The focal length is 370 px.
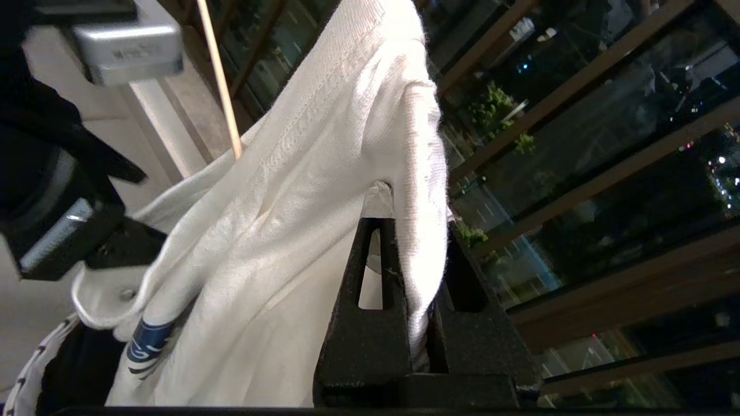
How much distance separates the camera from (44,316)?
0.789 m

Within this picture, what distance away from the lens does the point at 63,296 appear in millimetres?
821

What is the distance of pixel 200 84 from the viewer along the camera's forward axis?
39.39 inches

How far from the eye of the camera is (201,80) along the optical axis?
3.301 feet

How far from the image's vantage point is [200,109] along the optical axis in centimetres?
96.8

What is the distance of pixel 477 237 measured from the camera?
68.9cm
